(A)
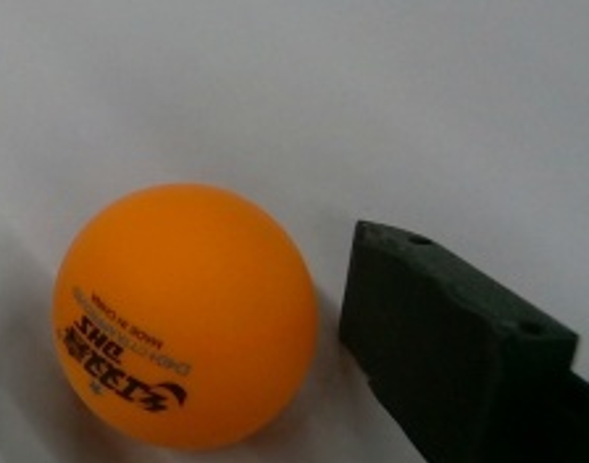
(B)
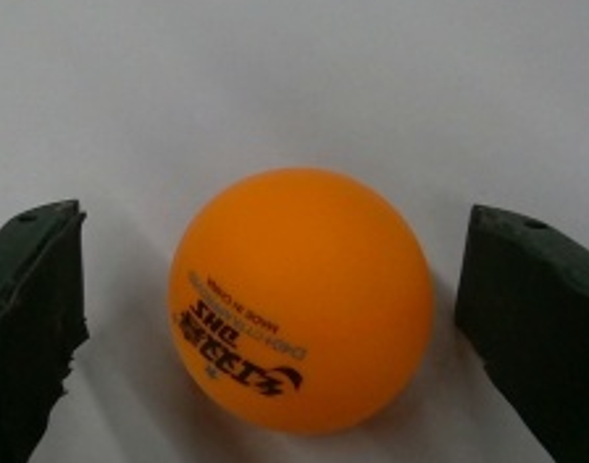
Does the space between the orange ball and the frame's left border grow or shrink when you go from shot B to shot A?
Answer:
shrink
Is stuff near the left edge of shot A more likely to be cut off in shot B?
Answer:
no
